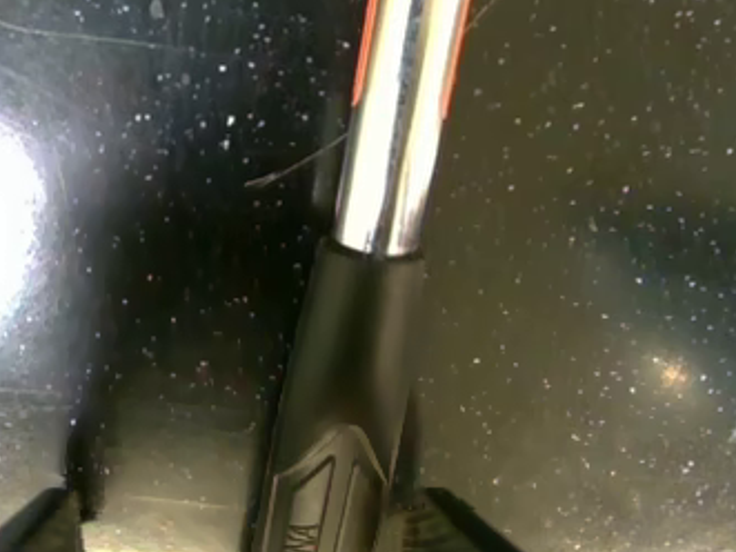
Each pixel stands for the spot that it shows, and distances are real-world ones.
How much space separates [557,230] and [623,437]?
1.29 inches

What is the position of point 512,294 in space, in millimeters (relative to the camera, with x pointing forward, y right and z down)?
(98, 18, 2)

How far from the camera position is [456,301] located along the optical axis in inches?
3.80

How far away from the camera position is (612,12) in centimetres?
8.9

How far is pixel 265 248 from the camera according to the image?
0.089 meters

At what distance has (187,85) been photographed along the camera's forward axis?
0.081 metres

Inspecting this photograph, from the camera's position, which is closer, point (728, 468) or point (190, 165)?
point (190, 165)

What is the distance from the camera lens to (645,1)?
9.0cm

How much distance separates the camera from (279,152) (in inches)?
3.39

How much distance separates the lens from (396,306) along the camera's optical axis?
0.085 metres

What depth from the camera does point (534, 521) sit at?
4.34 inches

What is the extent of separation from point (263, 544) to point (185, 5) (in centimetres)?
6.6

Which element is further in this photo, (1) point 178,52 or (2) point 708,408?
(2) point 708,408

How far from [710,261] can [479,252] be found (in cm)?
3.1

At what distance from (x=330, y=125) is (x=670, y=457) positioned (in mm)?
68

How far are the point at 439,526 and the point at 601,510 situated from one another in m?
0.037

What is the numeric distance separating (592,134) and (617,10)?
1.4cm

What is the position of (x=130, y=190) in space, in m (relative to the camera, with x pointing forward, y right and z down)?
(0.084, -0.028, -0.010)

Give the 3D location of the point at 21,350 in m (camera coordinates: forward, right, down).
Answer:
(0.087, -0.044, 0.010)

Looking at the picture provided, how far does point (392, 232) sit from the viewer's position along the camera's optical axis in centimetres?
8.4

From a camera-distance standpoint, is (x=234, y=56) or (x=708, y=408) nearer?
(x=234, y=56)
